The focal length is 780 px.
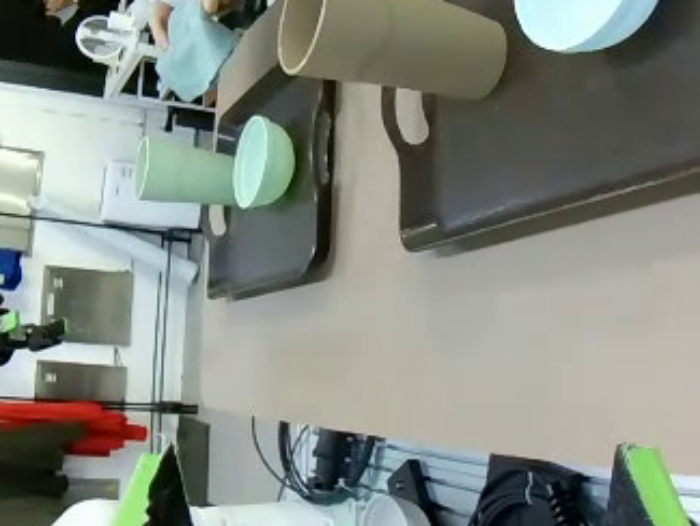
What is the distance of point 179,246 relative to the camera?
450.0 centimetres

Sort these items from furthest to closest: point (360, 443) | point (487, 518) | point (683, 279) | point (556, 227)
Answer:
1. point (360, 443)
2. point (487, 518)
3. point (556, 227)
4. point (683, 279)

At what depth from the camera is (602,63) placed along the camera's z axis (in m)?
0.491

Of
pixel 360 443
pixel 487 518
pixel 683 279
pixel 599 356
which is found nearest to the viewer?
pixel 683 279

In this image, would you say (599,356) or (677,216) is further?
(599,356)

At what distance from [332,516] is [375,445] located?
153mm

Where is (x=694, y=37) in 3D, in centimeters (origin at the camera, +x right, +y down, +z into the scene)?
(20.4, -13.3, 41.9)

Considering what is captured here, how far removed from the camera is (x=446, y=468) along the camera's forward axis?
852 mm

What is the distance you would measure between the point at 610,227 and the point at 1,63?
424.1 cm

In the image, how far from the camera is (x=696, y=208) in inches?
16.43

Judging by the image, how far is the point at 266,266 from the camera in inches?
39.56

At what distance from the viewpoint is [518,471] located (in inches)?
28.11

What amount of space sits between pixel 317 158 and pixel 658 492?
2.579 feet

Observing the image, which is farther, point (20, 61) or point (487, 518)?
point (20, 61)

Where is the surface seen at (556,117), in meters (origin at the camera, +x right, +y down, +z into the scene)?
(0.145, -0.102, 0.528)

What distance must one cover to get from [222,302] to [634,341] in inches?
31.93

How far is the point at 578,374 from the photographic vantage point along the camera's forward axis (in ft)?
1.619

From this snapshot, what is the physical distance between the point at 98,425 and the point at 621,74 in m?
3.969

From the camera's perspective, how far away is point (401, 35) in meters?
0.532

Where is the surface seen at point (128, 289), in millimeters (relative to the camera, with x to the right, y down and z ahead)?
(-1272, 157, 4363)

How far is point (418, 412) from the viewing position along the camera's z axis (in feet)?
2.174

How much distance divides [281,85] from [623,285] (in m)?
0.653
